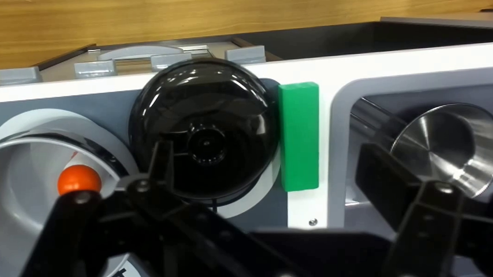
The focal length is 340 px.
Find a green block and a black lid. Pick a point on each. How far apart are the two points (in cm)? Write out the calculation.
Green block: pixel (300, 137), depth ≈ 27.4 cm
Black lid: pixel (194, 93), depth ≈ 26.1 cm
Gap in the image plane ≈ 9.2 cm
Depth gap = 27.4 − 26.1 = 1.3 cm
Distance = √(gap in the image plane² + depth gap²) = √(9.2² + 1.3²) = 9.3 cm
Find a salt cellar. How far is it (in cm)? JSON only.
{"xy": [79, 178], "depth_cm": 23.4}
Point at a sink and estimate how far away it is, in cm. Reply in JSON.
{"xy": [338, 167], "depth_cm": 29.9}
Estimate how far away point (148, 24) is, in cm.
74.9
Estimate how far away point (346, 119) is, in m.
0.285
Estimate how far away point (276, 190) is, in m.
0.307
